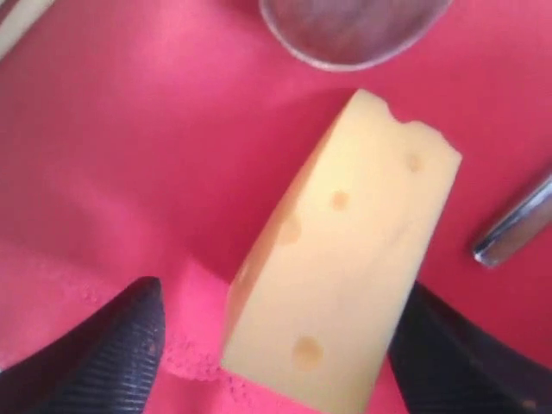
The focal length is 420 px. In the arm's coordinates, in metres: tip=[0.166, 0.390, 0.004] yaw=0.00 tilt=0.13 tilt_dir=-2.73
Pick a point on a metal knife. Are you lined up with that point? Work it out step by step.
Metal knife: pixel (512, 228)
Spot straight below the gripper: (283, 284)
Gap right in the picture ≈ 0.061 m
Gap up in the picture ≈ 0.025 m
Picture right, in the arm's axes = (cos(yaw), sin(yaw)) = (cos(0.00), sin(0.00)) = (1.000, 0.000)
Picture up, in the arm's axes = (-sin(yaw), cos(yaw)) = (0.000, 1.000)
Move = gap right × picture right + gap up × picture up = 0.061 × (1.000, 0.000) + 0.025 × (0.000, 1.000) = (0.061, 0.025) m
Target = tip + move = (0.166, 0.390) + (0.061, 0.025) = (0.227, 0.415) m
Distance to move = √(0.061² + 0.025²) = 0.066 m
Lined up (within 0.02 m)? 0.066 ≥ 0.02, so no
